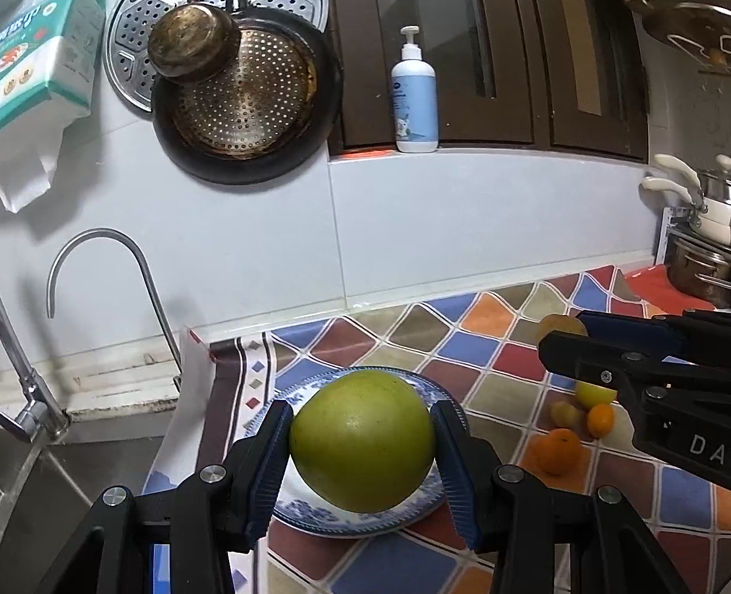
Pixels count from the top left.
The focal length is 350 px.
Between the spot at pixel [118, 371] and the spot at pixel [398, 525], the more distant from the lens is the spot at pixel [118, 371].
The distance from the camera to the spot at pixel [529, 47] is 45.1 centimeters.
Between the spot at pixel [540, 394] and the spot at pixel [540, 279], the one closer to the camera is the spot at pixel [540, 394].
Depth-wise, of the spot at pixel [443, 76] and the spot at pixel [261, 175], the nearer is the spot at pixel [261, 175].
